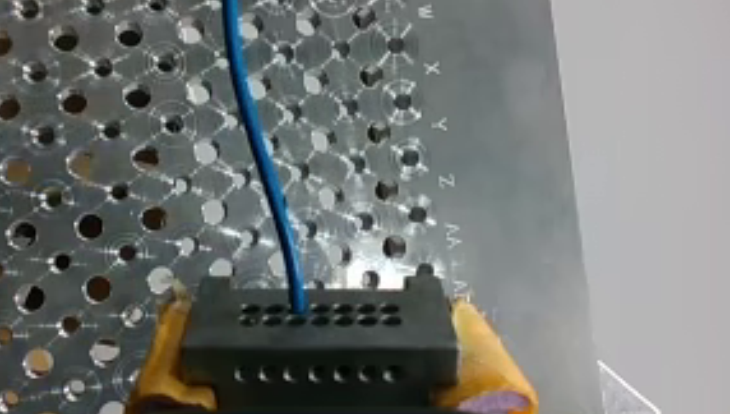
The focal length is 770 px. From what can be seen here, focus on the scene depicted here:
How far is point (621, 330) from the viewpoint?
310 millimetres

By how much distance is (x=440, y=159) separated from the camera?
0.28m

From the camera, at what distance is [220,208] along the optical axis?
9.88 inches

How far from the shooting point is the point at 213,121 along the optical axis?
0.824ft

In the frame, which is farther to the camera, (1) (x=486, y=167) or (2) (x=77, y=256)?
(1) (x=486, y=167)

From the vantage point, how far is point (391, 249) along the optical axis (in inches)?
10.54

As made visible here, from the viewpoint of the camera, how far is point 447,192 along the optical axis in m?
0.28

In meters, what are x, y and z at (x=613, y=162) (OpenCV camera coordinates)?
(0.097, -0.017, 0.311)

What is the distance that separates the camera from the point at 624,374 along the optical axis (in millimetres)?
310

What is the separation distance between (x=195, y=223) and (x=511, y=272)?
11.4 cm

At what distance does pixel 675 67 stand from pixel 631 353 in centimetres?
11.5

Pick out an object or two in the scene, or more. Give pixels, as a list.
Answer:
- black connector block [317, 328]
- blue cable [251, 113]

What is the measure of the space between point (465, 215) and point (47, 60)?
15.0 centimetres

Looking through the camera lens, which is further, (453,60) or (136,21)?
(453,60)

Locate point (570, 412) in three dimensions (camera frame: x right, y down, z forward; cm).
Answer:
(7.4, 7.4, 28.4)

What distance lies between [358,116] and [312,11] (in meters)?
0.04

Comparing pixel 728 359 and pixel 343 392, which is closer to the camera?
pixel 343 392

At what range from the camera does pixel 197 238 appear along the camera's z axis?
0.25m
